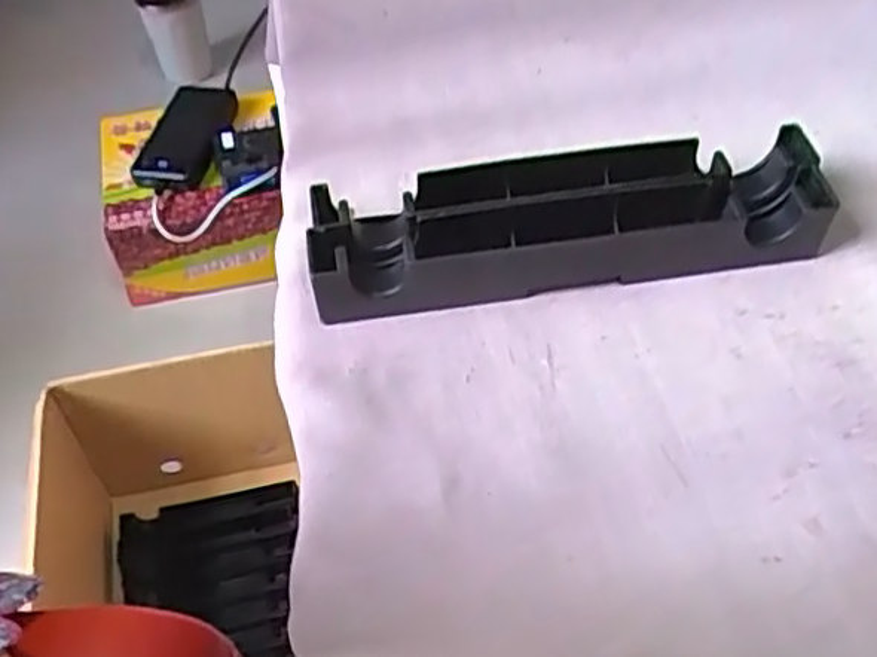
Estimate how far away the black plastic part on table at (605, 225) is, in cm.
36.2
